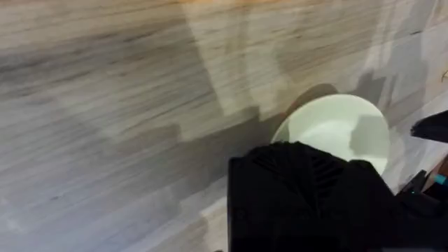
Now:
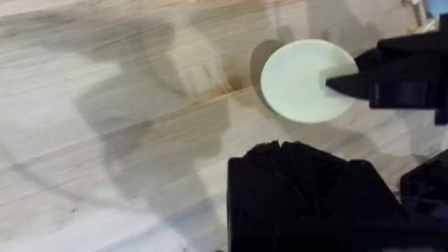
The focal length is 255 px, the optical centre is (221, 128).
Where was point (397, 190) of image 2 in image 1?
hidden
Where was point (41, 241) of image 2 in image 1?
out of view
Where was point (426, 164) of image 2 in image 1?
[403, 191]
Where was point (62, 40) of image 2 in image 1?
[54, 122]
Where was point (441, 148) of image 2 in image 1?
[414, 174]
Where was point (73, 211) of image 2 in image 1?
out of view
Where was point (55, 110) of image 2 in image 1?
out of view
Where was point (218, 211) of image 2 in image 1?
out of view
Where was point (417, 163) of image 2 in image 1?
[398, 191]
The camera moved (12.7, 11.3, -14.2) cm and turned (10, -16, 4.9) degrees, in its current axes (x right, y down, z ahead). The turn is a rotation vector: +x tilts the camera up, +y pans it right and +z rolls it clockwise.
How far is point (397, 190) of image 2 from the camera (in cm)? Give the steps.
Match in image 1: hidden, so can't triangulate
Depth by eye ~ 55.0 cm
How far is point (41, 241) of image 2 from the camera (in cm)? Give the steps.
Match in image 1: out of view, so can't triangulate
Depth by eye ~ 29.7 cm
